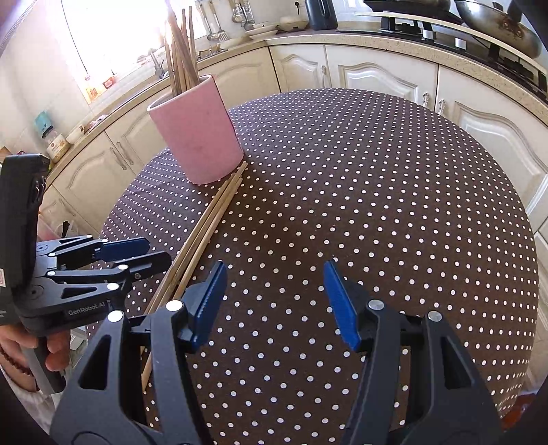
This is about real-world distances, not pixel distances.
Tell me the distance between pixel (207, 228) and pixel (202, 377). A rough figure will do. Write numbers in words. one hundred twenty-six millimetres
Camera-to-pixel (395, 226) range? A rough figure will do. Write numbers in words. one hundred forty-five millimetres
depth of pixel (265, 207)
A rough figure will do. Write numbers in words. one hundred eighty-seven millimetres
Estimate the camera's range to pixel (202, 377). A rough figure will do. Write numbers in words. one hundred five millimetres
